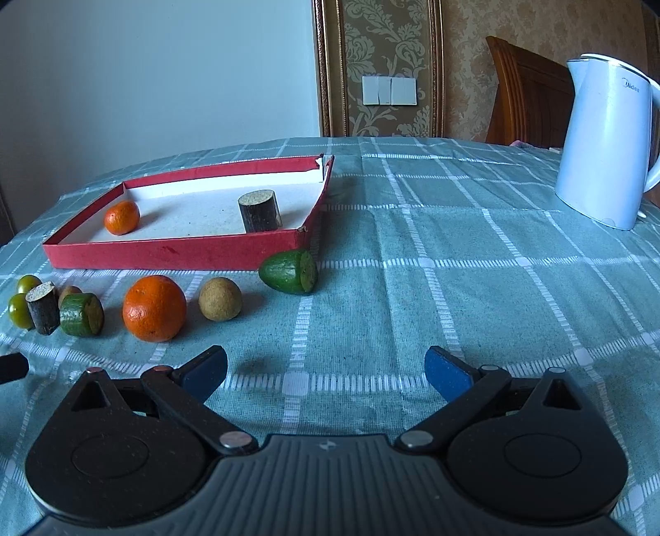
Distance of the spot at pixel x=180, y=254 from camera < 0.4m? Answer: Yes.
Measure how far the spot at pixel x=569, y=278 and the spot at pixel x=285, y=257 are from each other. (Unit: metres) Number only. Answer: 0.237
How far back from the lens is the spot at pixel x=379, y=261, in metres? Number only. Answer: 0.238
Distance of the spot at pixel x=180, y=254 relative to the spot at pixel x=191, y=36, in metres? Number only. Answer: 0.834
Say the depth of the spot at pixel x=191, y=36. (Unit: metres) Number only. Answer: 0.630
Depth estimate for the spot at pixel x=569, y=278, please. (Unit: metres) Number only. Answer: 0.206
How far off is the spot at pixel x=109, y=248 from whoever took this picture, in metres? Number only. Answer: 0.230
